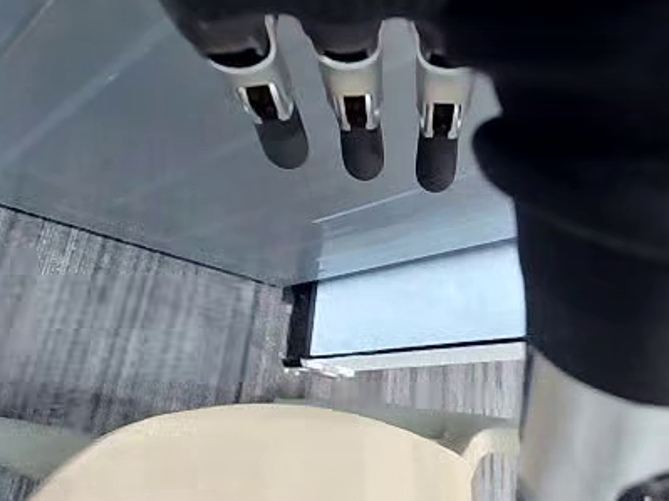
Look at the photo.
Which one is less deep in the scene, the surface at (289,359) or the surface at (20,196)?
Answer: surface at (20,196)
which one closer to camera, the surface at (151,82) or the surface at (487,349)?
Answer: surface at (151,82)
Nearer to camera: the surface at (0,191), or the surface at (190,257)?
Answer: surface at (0,191)
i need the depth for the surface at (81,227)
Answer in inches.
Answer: 25
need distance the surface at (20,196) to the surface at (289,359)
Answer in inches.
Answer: 16
